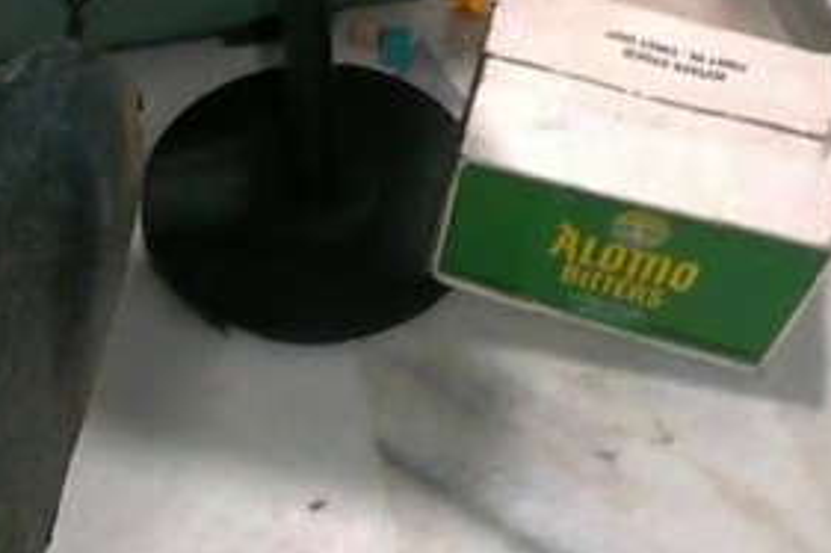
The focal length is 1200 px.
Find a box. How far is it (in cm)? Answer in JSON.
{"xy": [646, 187], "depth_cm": 83.6}
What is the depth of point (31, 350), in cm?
7.6
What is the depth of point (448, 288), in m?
0.959
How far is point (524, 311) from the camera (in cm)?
95.9
